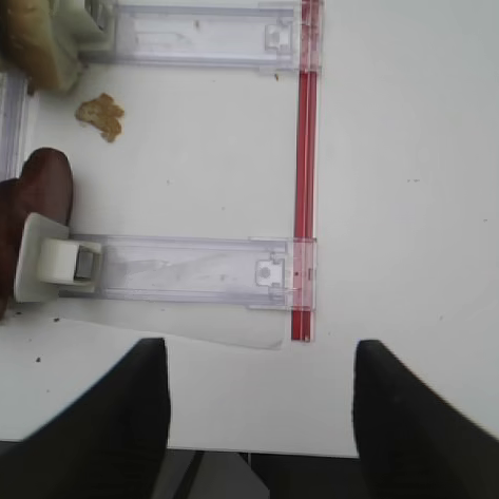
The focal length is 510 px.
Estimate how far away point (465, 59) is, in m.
0.286
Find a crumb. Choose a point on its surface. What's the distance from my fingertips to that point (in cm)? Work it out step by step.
Where the fingertips would meet: at (261, 379), depth ≈ 11.9 cm
Crumb: at (98, 111), depth ≈ 28.7 cm
Forward = object depth - fingertip depth = 28.7 - 11.9 = 16.8 cm
Right of the fingertips ≈ -9.1 cm
Down from the fingertips ≈ -10.3 cm
Distance = √(forward² + right² + down²) = √(16.8² + (-9.1)² + (-10.3)²) = 21.7 cm
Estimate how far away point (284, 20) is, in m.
0.291
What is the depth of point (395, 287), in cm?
27.4
